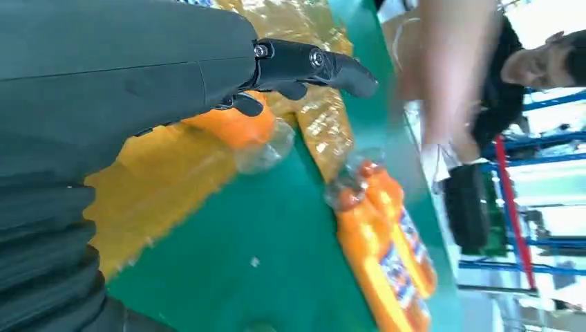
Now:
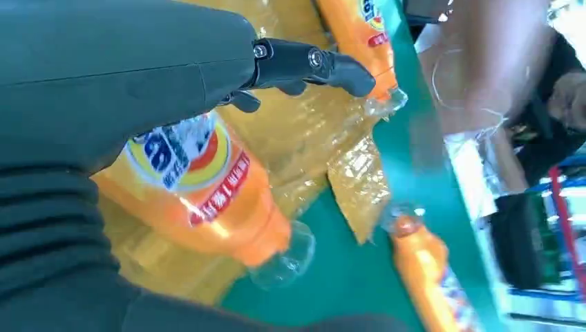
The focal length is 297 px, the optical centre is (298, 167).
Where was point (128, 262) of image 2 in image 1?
hidden
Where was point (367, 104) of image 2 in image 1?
hidden
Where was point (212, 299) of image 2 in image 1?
[187, 206]
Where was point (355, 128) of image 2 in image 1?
hidden
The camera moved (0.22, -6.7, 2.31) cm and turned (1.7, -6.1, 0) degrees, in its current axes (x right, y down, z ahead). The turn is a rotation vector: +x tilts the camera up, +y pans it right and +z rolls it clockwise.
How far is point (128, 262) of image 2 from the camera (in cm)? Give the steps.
Match in image 1: hidden, so can't triangulate
Depth by eye ~ 20.3 cm
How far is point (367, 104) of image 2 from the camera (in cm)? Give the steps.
Match in image 1: hidden, so can't triangulate
Depth by eye ~ 44.6 cm
